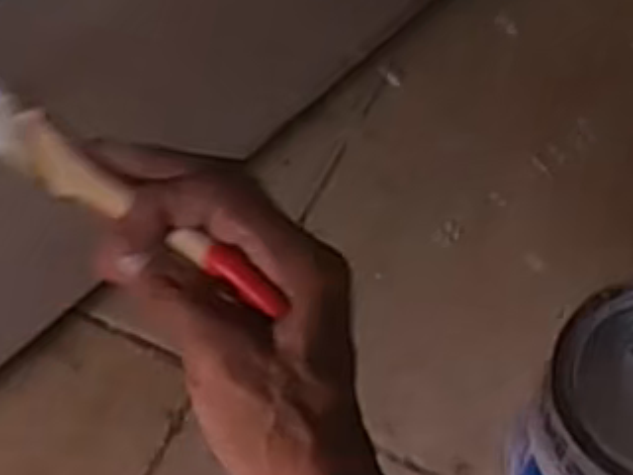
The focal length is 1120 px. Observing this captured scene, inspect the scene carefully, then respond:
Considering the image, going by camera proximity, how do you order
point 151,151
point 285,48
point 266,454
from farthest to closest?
point 285,48
point 151,151
point 266,454

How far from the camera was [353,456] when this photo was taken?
382 millimetres

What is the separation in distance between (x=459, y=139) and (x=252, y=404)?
359 millimetres

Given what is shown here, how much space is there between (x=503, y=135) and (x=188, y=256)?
34.5 cm

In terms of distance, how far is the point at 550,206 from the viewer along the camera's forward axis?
2.176 ft

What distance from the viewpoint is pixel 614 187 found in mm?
661

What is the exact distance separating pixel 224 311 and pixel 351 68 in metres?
0.353

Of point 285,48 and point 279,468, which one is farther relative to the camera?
point 285,48

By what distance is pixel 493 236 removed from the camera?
0.657 meters

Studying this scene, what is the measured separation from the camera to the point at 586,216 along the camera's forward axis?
2.147 ft

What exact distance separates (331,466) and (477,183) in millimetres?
333

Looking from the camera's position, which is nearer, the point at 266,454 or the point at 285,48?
the point at 266,454

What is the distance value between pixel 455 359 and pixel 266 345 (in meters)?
0.237

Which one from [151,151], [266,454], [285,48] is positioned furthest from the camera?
[285,48]

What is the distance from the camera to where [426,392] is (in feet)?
1.911

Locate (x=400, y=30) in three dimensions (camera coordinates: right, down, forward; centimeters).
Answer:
(5.5, -13.4, 72.6)

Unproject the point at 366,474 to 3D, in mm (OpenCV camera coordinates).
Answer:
(17, 81, 382)

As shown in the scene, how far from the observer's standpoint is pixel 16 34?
1.634 ft

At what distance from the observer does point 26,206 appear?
62.2cm

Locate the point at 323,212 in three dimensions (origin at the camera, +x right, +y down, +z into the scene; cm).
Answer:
(0.4, -1.4, 65.4)

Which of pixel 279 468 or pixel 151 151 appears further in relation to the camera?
pixel 151 151

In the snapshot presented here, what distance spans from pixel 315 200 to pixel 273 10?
0.368 ft

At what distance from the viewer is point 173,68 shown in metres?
0.631
